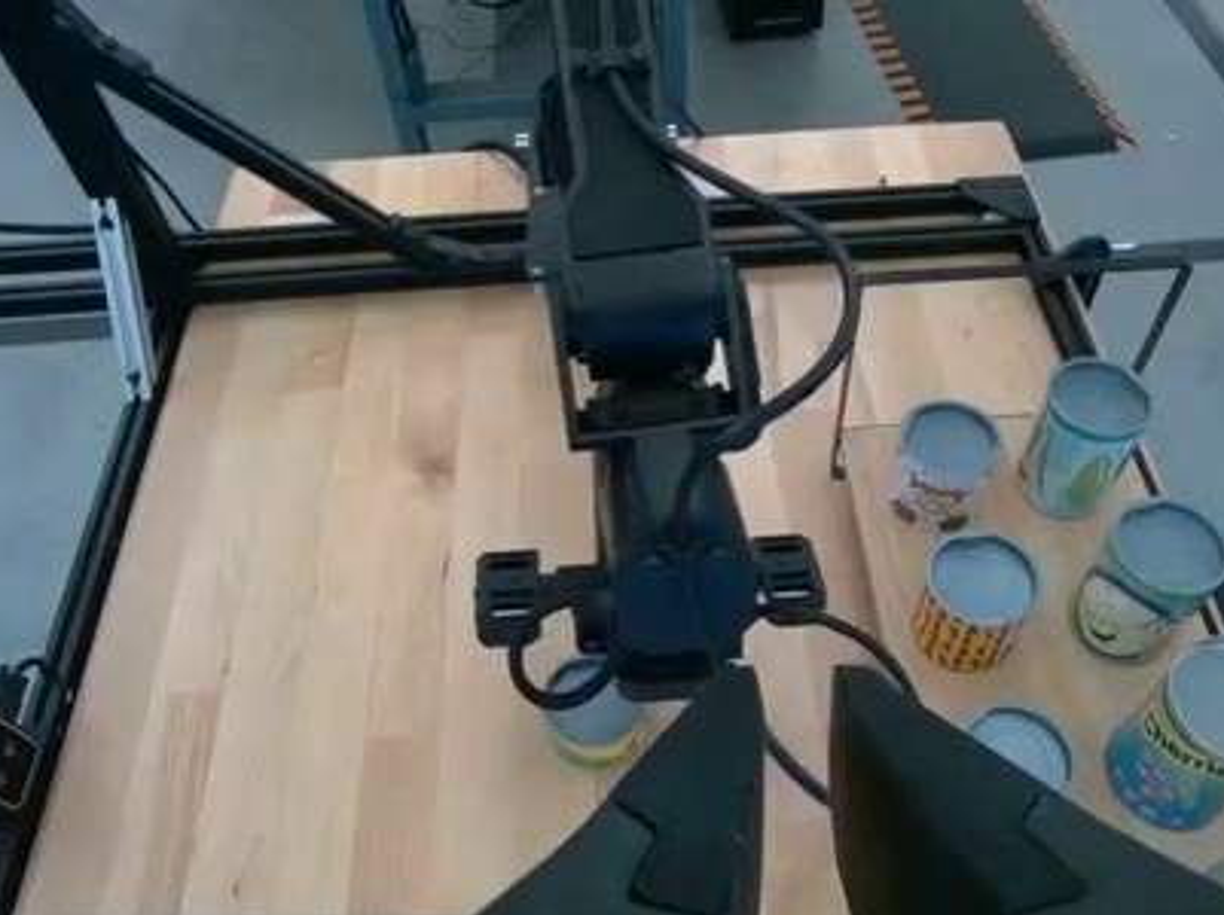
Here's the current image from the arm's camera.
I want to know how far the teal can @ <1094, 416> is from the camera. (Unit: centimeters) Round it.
60 cm.
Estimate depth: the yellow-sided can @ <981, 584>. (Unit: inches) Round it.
22 in.
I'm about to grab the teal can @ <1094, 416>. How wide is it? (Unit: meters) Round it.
0.06 m.
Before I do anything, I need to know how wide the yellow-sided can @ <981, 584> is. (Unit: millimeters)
60 mm.
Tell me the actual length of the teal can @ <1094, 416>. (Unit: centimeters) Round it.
10 cm.
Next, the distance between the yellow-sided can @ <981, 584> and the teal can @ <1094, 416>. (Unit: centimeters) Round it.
13 cm.
